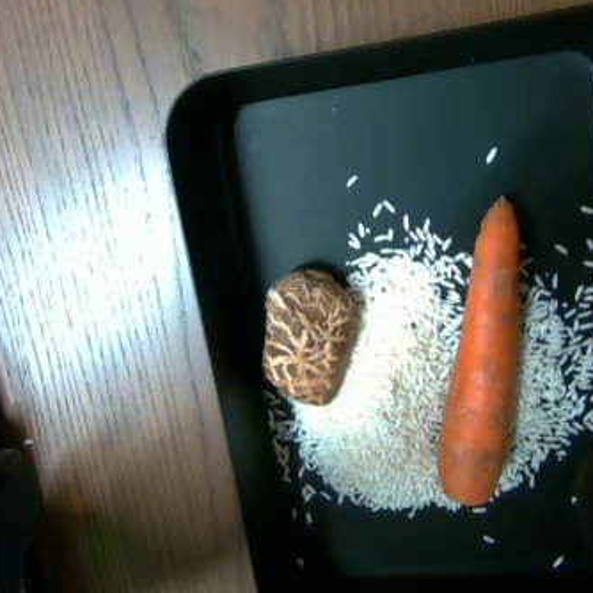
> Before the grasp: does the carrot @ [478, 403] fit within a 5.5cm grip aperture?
Yes.
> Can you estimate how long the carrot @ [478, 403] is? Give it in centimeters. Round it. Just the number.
13
